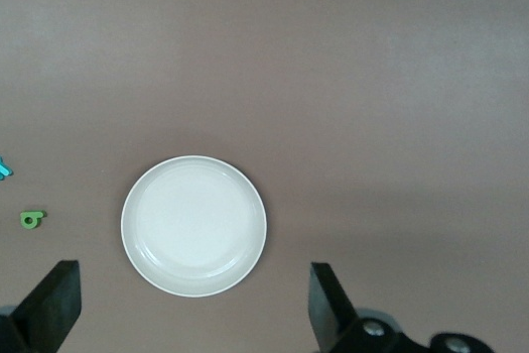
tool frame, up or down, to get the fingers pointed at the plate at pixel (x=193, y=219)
down
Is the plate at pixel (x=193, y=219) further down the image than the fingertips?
no
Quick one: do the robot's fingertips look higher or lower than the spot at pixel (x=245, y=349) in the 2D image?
higher
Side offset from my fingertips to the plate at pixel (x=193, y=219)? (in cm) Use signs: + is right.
-2.8
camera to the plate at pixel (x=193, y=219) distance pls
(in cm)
55.0
